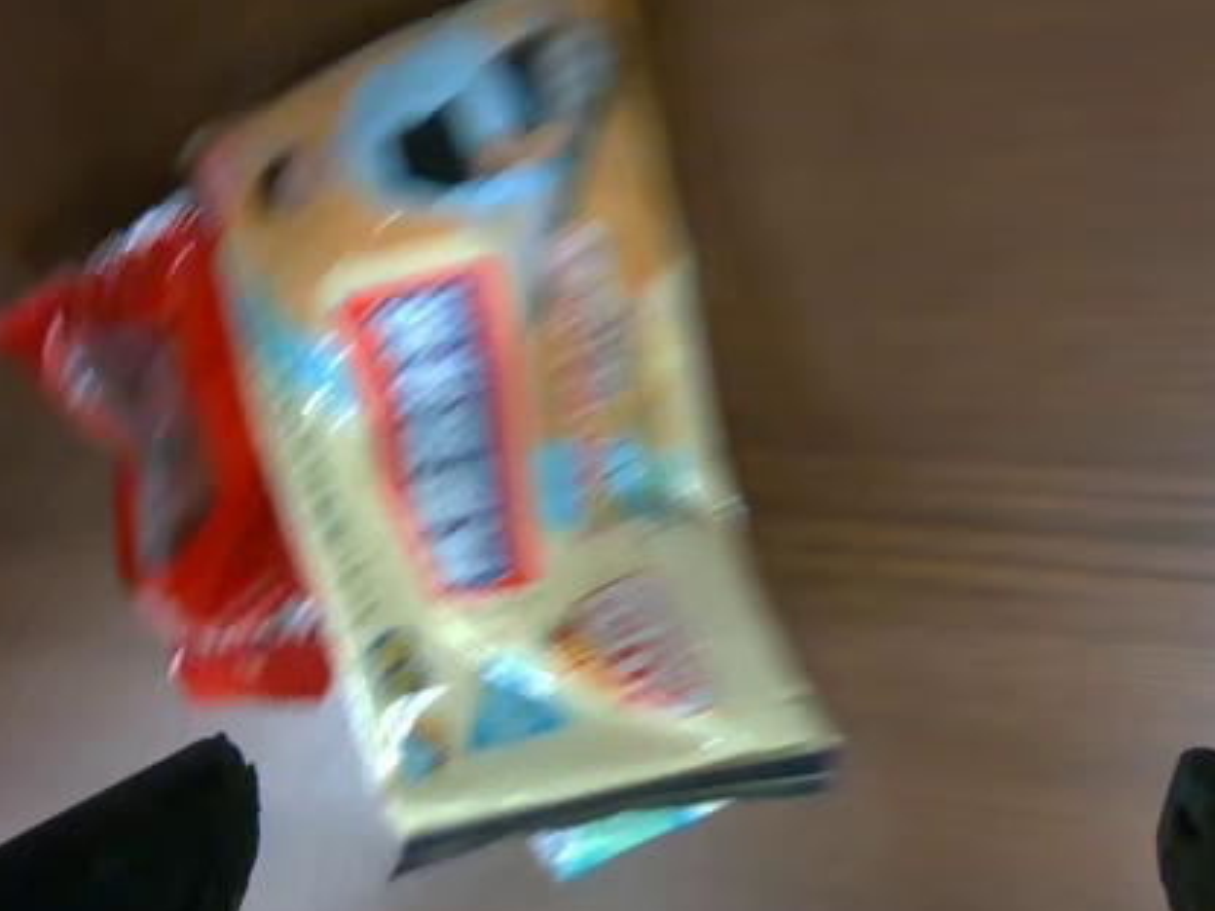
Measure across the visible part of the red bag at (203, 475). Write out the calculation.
Physical size ~ 14.7 cm
Edge pixels: (85, 267), (326, 690)
Apparent size = sqrt((326 - 85)**2 + (690 - 267)**2) = 487 px
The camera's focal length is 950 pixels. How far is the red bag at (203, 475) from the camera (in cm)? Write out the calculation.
Distance = focal length * physical size / apparent size = 950 * 14.7 / 487 = 28.7 cm
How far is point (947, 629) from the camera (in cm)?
25.9
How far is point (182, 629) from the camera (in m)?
0.293
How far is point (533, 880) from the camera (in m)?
0.342
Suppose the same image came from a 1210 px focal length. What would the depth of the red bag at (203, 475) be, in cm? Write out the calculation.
Distance = focal length * physical size / apparent size = 1210 * 14.7 / 487 = 36.5 cm
